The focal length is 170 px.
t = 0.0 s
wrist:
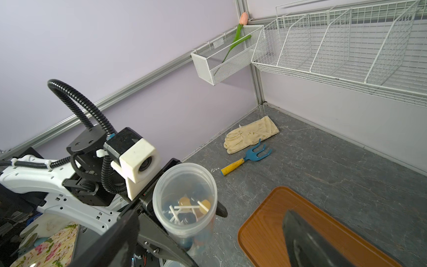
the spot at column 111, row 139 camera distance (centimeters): 18
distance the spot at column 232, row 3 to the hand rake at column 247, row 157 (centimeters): 61
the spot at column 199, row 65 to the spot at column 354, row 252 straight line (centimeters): 67
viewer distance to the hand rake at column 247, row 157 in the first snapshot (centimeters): 68
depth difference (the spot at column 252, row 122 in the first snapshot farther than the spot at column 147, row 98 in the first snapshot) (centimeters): 16
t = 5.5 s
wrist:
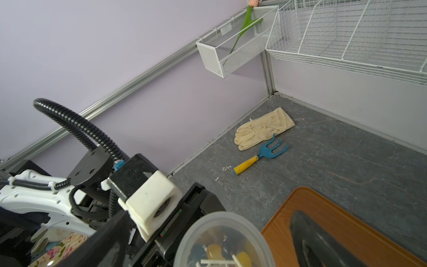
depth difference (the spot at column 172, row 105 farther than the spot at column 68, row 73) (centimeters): 19
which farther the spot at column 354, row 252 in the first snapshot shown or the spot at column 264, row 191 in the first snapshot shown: spot at column 264, row 191 in the first snapshot shown
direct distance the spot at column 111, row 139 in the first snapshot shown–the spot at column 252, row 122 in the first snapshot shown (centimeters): 71
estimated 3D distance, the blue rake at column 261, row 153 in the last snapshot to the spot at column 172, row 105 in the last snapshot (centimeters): 39
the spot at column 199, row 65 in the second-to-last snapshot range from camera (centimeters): 64
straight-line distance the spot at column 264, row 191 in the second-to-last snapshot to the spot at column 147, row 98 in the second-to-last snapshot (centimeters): 55
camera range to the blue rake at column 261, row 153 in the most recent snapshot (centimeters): 64
